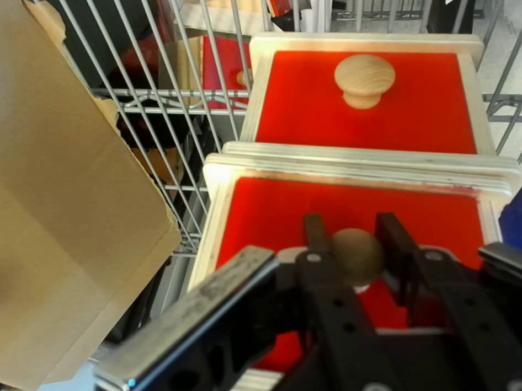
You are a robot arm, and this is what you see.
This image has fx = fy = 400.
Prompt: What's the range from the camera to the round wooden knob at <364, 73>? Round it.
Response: 22 centimetres

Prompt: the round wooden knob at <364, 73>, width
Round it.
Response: 3 centimetres

